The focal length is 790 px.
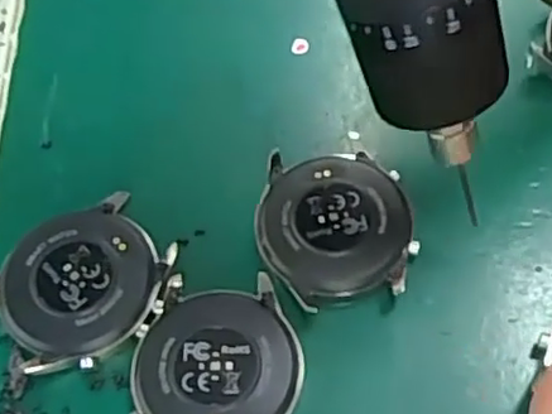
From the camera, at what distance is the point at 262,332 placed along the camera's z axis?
212mm

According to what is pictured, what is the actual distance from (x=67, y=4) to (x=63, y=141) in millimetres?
64

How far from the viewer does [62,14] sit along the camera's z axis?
0.292 m

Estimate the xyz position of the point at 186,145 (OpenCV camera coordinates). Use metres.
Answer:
(-0.029, -0.020, 0.259)

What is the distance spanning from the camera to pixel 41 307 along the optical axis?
22.0cm

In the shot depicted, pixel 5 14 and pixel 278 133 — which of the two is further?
pixel 5 14

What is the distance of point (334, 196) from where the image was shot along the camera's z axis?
23.1cm

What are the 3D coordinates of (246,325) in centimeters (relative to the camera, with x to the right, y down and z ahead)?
(-0.8, 3.2, 21.4)

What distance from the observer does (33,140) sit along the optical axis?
261mm

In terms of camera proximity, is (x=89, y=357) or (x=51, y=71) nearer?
(x=89, y=357)

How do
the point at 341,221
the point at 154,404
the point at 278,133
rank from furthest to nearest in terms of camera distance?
the point at 278,133 → the point at 341,221 → the point at 154,404

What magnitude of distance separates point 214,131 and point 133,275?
61mm

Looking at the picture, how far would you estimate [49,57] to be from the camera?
28.1 cm

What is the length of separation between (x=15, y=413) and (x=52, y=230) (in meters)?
0.053

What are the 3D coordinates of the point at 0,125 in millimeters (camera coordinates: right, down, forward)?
(-91, -27, 266)

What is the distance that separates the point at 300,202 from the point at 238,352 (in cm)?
4.9

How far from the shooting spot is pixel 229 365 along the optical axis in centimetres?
20.8

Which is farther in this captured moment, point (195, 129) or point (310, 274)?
point (195, 129)

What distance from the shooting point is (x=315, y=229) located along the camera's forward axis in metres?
0.227

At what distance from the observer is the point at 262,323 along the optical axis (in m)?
0.213

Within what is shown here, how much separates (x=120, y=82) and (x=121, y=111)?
0.014 meters

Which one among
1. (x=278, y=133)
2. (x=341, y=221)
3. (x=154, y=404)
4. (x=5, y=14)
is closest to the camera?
(x=154, y=404)

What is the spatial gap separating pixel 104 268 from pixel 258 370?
54 mm
